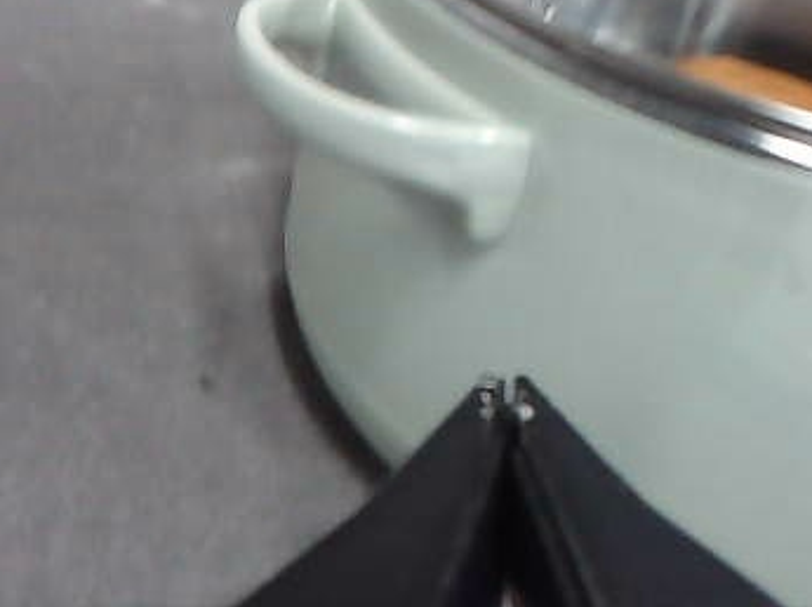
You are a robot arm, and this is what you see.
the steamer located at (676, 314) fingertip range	0.075 m
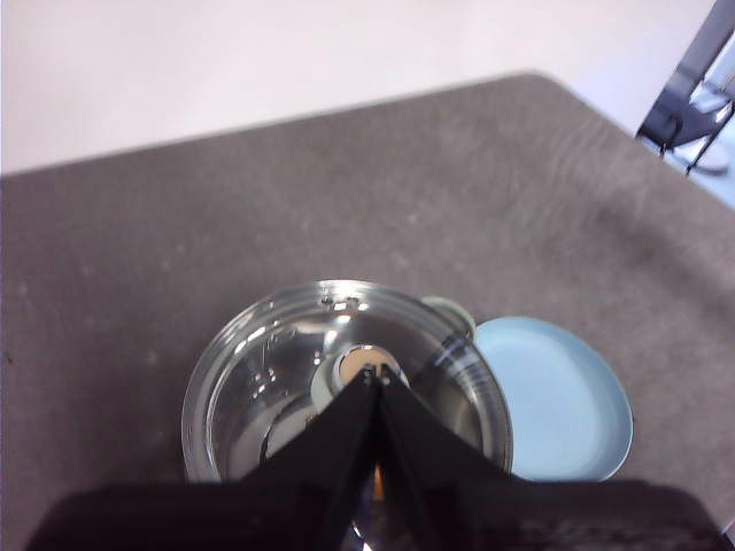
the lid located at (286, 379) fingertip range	0.342 m
